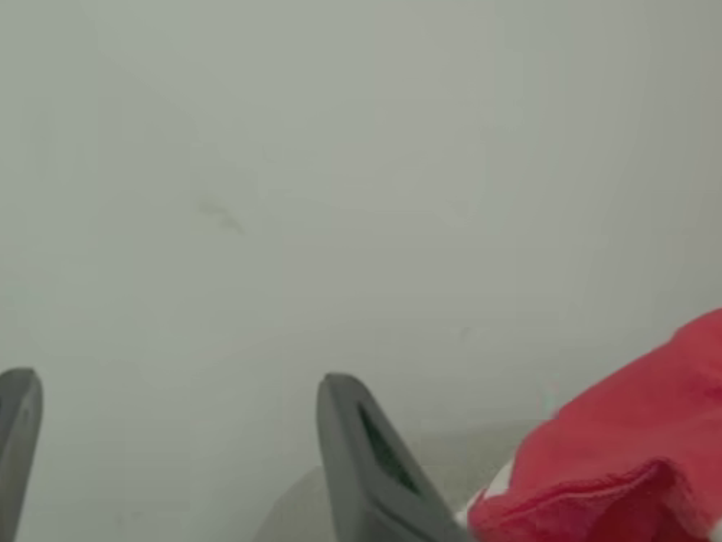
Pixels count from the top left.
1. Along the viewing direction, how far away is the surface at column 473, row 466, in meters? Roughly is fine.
Its depth is about 0.34 m.
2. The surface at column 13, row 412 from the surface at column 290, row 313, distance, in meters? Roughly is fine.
I get 0.37 m.
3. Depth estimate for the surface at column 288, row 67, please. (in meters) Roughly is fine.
That's 0.41 m.
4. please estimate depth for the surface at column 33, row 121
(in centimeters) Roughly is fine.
It's roughly 38 cm from the lens.
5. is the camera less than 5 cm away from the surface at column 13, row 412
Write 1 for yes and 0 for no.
0
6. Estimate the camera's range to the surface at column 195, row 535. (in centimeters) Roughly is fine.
It's roughly 50 cm from the lens.
